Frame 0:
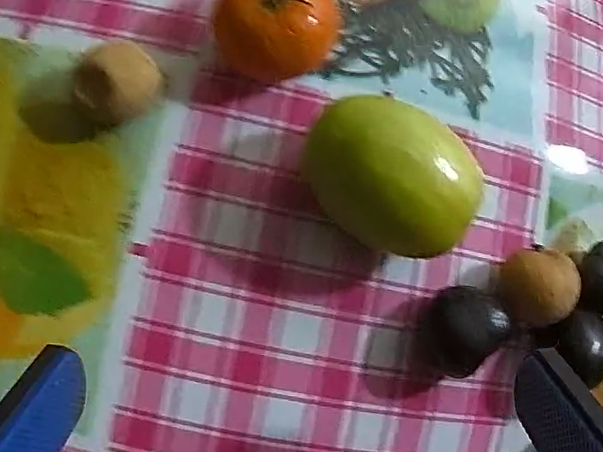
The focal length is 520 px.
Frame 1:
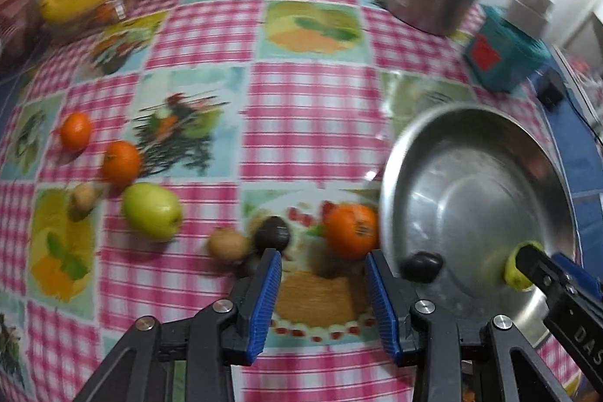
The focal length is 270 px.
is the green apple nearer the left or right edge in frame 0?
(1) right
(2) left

1

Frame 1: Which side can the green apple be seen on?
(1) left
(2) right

1

